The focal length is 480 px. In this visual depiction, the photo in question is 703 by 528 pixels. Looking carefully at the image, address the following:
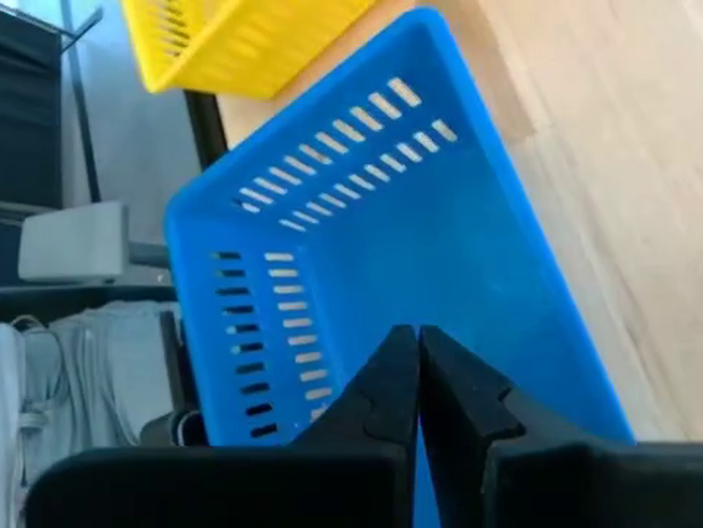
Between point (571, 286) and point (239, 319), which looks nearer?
point (571, 286)

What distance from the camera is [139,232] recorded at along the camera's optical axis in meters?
1.765

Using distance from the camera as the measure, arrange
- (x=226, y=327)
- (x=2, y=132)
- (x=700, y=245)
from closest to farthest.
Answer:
(x=700, y=245), (x=226, y=327), (x=2, y=132)

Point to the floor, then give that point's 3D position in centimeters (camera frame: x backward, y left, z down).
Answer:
[675,220], at (-13.1, -9.3, -1.2)

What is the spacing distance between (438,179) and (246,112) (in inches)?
4.51

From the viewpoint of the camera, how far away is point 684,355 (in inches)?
5.03

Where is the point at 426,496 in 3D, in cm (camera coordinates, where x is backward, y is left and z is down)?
(-16.7, -2.7, 8.2)

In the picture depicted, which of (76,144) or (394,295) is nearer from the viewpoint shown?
(394,295)

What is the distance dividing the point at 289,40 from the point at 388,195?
0.243ft

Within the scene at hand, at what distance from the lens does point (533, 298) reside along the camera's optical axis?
151 mm

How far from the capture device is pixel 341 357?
0.623 ft

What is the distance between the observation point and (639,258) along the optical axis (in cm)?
13.6

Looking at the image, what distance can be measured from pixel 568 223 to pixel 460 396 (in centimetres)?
9.9

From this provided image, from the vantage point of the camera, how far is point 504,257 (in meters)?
0.157

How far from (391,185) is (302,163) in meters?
0.037

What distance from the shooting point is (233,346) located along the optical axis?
0.162 meters

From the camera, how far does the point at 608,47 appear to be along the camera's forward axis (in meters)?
0.144

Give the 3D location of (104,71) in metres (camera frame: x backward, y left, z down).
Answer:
(-2.000, 1.018, -0.797)
